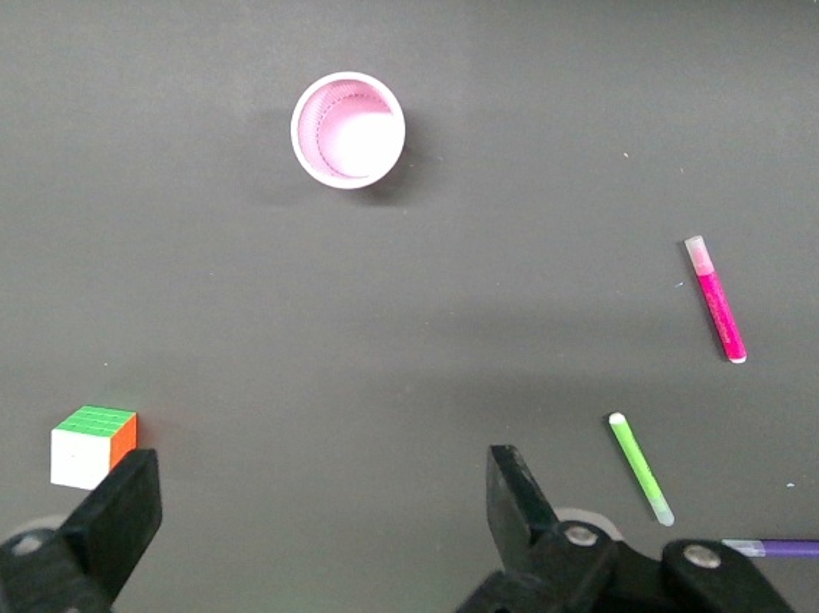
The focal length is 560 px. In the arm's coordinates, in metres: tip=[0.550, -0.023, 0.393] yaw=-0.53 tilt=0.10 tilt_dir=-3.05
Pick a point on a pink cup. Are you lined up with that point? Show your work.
Pink cup: at (348, 130)
Where the gripper would land: (384, 275)
Gap right in the picture: about -0.030 m
Gap up in the picture: about 0.139 m
Picture right, in the arm's axes = (cos(yaw), sin(yaw)) = (cos(-0.53), sin(-0.53)) = (0.863, -0.506)
Picture up, in the arm's axes = (-sin(yaw), cos(yaw)) = (0.506, 0.863)
Move = gap right * picture right + gap up * picture up = -0.030 * (0.863, -0.506) + 0.139 * (0.506, 0.863) = (0.044, 0.135) m
Goal = tip + move = (0.550, -0.023) + (0.044, 0.135) = (0.594, 0.112) m
Distance to move = sqrt(0.044^2 + 0.135^2) = 0.142 m
Lined up (within 0.02 m)? 0.142 >= 0.02, so no
